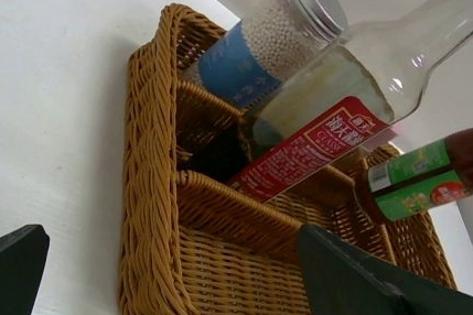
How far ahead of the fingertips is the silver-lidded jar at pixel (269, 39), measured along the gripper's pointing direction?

20.3cm or so.

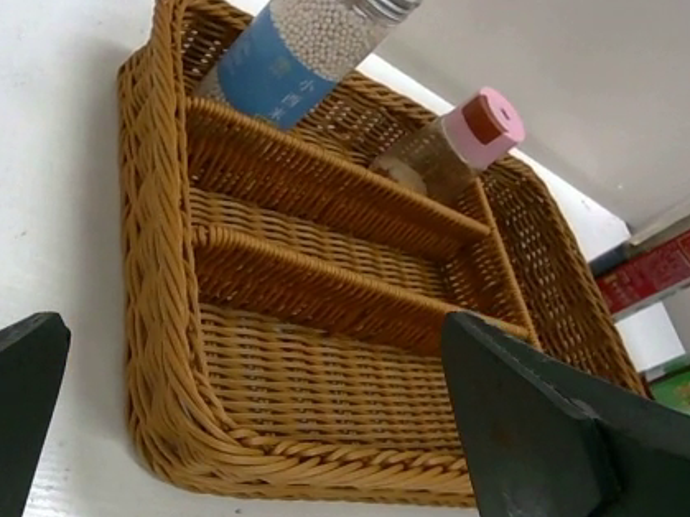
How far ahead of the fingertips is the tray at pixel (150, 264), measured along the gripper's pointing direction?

9.8cm or so.

